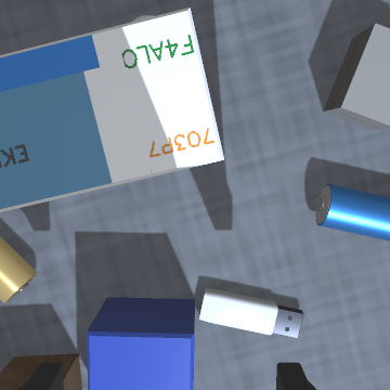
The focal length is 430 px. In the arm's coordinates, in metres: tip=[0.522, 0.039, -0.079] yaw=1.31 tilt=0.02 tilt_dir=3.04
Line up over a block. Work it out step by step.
Block: pixel (142, 344)
Where the gripper would land: (172, 355)
Gap right in the image ≈ -0.011 m
Gap up in the image ≈ 0.003 m
Image right, in the arm's axes = (cos(yaw), sin(yaw)) = (cos(1.31), sin(1.31)) = (0.258, 0.966)
Image up, in the arm's axes = (-sin(yaw), cos(yaw)) = (-0.966, 0.258)
Move = gap right × image right + gap up × image up = -0.011 × (0.258, 0.966) + 0.003 × (-0.966, 0.258) = (-0.006, -0.010) m
Target = tip + move = (0.522, 0.039) + (-0.006, -0.010) = (0.516, 0.029) m
Distance to move = √((-0.006)² + (-0.010)²) = 0.012 m
Already lined up (within 0.02 m)? 0.012 < 0.02, so yes
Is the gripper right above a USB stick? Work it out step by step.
USB stick: pixel (249, 313)
Where the gripper would land: (172, 355)
Gap right in the image ≈ 0.032 m
Gap up in the image ≈ 0.003 m
Image right, in the arm's axes = (cos(yaw), sin(yaw)) = (cos(1.31), sin(1.31)) = (0.258, 0.966)
Image up, in the arm's axes = (-sin(yaw), cos(yaw)) = (-0.966, 0.258)
Move = gap right × image right + gap up × image up = 0.032 × (0.258, 0.966) + 0.003 × (-0.966, 0.258) = (0.005, 0.032) m
Target = tip + move = (0.522, 0.039) + (0.005, 0.032) = (0.527, 0.071) m
Distance to move = √(0.005² + 0.032²) = 0.032 m
Lined up (within 0.02 m)? 0.032 ≥ 0.02, so no
